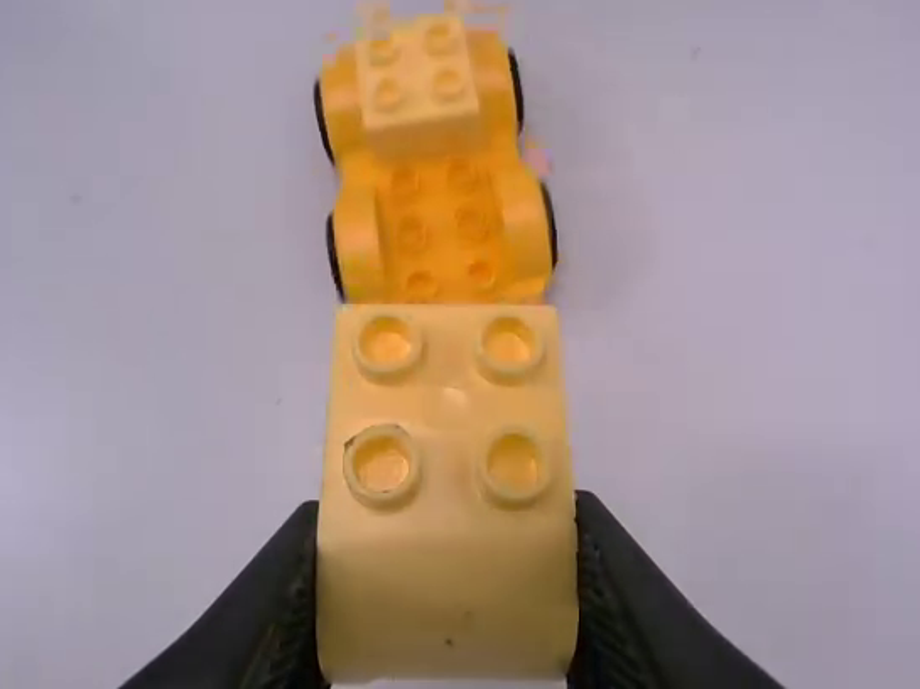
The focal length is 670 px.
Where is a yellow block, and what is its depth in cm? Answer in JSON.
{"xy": [446, 536], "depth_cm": 7.9}
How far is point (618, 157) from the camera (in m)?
0.211
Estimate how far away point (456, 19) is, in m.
0.186
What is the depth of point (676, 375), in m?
0.183
